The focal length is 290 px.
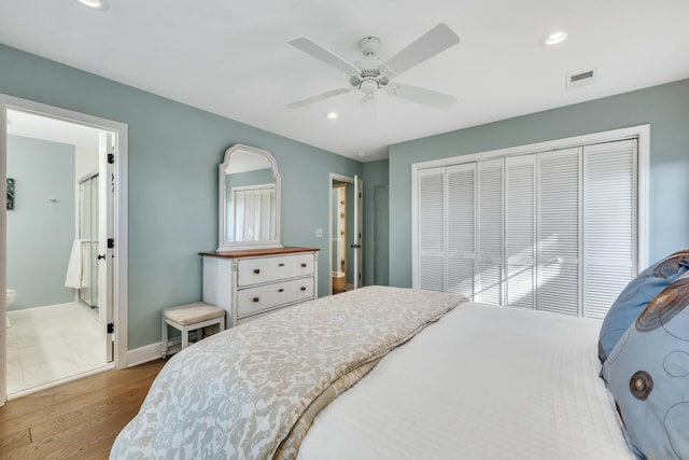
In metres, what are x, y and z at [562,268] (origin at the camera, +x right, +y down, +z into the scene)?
(2.26, 0.40, 3.01)

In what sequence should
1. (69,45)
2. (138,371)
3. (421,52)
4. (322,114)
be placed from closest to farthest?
(421,52), (69,45), (138,371), (322,114)

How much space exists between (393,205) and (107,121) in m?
3.28

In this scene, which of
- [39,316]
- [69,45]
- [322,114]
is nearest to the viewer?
[69,45]

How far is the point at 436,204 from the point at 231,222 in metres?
2.54

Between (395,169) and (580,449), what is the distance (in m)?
3.80

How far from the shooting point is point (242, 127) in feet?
11.1

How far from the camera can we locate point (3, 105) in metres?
1.95

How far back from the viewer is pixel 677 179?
97.7 inches

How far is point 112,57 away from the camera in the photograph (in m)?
2.10

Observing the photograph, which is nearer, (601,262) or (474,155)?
(601,262)

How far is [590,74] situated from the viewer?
7.68 ft

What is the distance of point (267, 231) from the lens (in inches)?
141

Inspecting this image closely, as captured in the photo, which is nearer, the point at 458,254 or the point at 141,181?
the point at 141,181

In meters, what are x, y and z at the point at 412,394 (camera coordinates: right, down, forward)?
(0.21, 0.50, 0.88)

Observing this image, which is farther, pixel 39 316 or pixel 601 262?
pixel 39 316

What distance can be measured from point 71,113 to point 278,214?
81.3 inches

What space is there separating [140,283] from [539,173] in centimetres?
410

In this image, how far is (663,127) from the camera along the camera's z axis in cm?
254

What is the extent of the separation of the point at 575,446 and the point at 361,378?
58 centimetres

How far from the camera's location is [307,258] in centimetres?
345

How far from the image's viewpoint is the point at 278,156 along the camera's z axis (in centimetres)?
380

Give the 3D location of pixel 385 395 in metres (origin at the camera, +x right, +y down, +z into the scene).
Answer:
(0.12, 0.50, 0.88)
